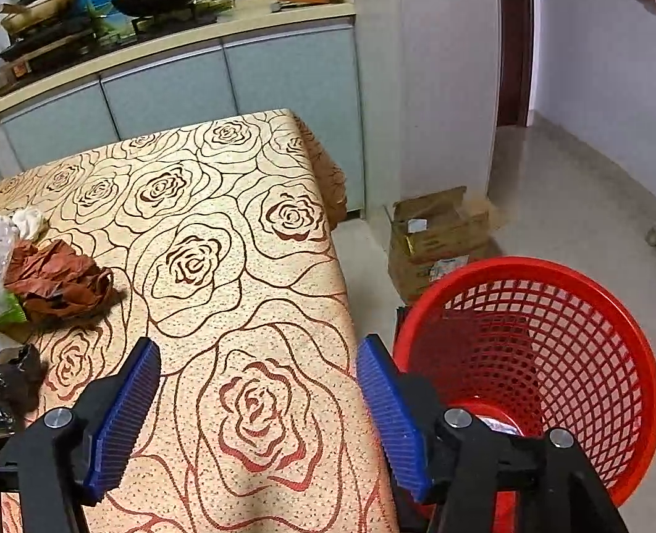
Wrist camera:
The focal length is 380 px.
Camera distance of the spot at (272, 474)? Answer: The spot at (272, 474) has a depth from the camera of 17.2 centimeters.
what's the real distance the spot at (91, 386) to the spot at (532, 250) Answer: From the spot at (91, 386) to the spot at (532, 250) it is 142.5 centimeters.
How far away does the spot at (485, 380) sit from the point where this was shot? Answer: From the lens, the spot at (485, 380) is about 35.0 centimeters away.
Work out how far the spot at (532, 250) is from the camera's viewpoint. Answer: The estimated depth of the spot at (532, 250) from the camera is 124.9 centimeters.
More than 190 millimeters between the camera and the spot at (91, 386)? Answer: No
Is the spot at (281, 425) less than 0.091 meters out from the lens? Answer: No
